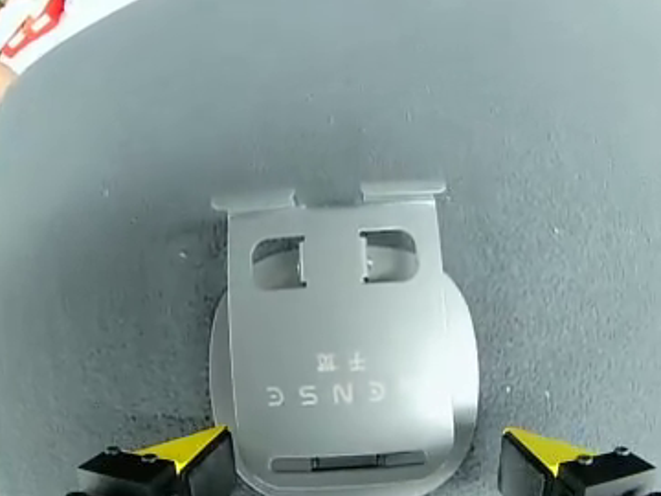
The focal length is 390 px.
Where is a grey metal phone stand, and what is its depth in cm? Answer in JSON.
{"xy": [342, 370], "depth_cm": 9.8}
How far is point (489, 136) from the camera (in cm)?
12.7
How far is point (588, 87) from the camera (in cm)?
13.1
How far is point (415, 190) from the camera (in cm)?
9.0
